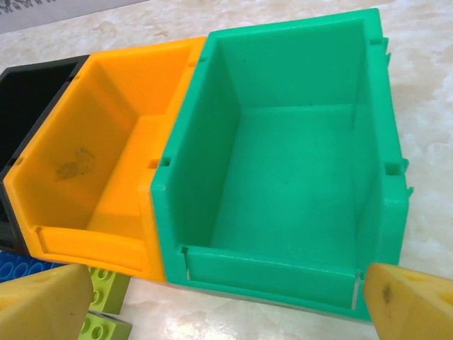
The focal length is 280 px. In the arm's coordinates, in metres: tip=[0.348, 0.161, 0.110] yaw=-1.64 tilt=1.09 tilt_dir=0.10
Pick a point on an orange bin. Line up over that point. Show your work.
Orange bin: pixel (78, 183)
Where the gripper would land: (276, 318)
Offset right in the image ≈ -0.158 m
Offset up in the image ≈ 0.107 m
Image right, in the arm's axes = (cos(yaw), sin(yaw)) = (cos(-1.64), sin(-1.64)) = (-0.069, -0.998)
Image up, in the arm's axes = (-sin(yaw), cos(yaw)) = (0.998, -0.069)
Move = offset right · image right + offset up · image up = -0.158 · (-0.069, -0.998) + 0.107 · (0.998, -0.069) = (0.118, 0.150) m
Target = tip + move = (0.348, 0.161) + (0.118, 0.150) = (0.466, 0.311) m
Distance to move = √(0.118² + 0.150²) = 0.191 m
Lined up before moving (within 0.02 m)? 0.191 ≥ 0.02, so no
